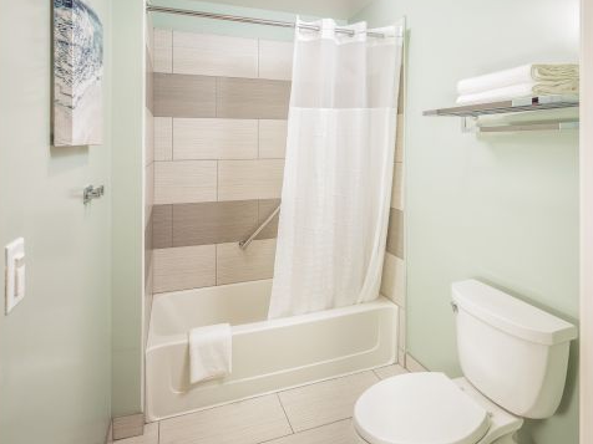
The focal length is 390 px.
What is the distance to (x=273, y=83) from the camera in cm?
277

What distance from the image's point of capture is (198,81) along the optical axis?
2593 millimetres

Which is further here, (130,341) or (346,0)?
(346,0)

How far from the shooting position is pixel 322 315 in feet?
7.58

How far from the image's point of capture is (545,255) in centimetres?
149

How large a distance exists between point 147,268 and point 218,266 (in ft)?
2.20

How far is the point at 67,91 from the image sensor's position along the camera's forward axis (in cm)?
98

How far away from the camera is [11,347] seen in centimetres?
75

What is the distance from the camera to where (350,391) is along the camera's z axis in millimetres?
2235

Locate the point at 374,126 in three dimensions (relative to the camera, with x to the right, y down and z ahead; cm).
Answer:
(46, -56, 229)

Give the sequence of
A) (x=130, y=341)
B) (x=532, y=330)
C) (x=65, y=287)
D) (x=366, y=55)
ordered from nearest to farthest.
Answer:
(x=65, y=287)
(x=532, y=330)
(x=130, y=341)
(x=366, y=55)

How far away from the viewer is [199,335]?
6.65ft

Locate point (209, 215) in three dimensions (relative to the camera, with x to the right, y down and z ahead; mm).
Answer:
(-596, -44, 2741)

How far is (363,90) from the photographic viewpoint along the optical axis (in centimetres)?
223

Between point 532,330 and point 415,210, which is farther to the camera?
point 415,210

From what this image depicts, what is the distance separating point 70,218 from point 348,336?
1692mm

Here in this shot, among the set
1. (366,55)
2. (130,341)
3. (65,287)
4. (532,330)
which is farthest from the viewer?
(366,55)

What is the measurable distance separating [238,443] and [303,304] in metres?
0.78

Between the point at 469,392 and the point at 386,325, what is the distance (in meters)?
0.88

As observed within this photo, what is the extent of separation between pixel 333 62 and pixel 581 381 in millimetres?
1917

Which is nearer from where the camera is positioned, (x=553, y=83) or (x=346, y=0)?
(x=553, y=83)

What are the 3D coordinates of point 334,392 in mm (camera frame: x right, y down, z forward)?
(216, 958, 2222)

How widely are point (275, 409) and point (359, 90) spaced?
181cm
